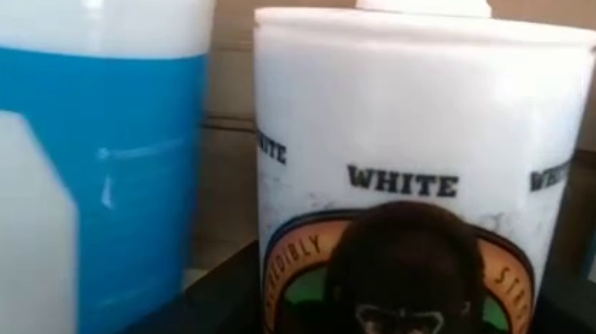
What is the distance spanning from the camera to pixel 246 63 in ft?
0.322

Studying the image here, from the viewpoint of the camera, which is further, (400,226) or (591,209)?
(591,209)

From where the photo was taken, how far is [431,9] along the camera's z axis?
0.063 metres

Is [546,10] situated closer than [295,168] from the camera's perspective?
No

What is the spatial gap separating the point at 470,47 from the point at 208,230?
83 millimetres

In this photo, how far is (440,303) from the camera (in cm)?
5.8

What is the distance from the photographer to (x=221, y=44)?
0.098 meters

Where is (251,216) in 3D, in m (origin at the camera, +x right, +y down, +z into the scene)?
(-0.011, 0.012, 0.112)

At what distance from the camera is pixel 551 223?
0.204 ft

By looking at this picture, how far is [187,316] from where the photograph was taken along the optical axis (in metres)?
0.067

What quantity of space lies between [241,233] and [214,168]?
0.017m

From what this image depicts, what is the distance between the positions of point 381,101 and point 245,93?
53mm

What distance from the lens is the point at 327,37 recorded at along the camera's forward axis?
54mm

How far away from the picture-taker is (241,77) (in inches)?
3.93

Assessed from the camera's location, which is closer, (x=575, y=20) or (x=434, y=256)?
(x=434, y=256)

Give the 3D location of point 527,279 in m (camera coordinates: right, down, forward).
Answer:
(0.032, 0.016, 0.062)

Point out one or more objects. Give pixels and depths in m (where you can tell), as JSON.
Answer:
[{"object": "white sealant tube", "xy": [424, 201], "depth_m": 0.055}, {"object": "blue silicone tube", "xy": [34, 128]}]
